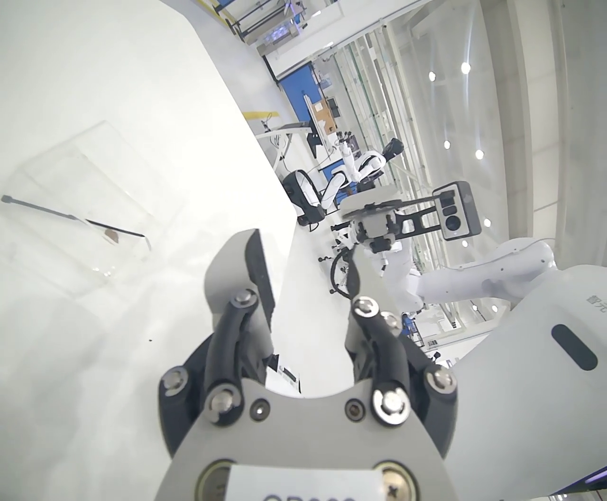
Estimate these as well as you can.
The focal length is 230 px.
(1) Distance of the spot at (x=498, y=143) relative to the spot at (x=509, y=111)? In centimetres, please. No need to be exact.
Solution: 58
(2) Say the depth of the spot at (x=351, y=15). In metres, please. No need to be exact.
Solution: 4.05
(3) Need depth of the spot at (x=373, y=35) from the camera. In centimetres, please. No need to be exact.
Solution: 443
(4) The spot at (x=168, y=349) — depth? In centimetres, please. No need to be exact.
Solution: 20
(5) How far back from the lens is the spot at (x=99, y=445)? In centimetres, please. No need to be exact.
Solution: 13
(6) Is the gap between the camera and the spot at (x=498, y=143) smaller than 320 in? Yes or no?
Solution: Yes.
